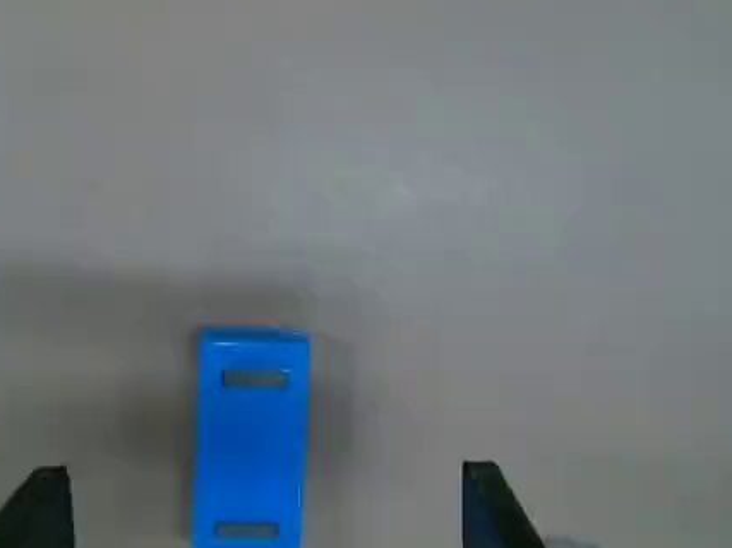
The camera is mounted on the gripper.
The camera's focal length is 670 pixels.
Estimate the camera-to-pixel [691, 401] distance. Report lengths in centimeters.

36.6cm.

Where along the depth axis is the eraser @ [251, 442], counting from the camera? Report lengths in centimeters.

31.4cm.

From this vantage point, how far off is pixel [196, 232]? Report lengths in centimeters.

33.4cm.

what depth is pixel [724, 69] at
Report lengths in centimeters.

35.6cm.

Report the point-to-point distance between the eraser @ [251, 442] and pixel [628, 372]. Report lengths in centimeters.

19.8cm.

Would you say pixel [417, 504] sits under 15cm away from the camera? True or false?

False.

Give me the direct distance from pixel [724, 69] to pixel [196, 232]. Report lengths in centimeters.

28.8cm.

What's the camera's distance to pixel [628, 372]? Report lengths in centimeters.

36.1cm.

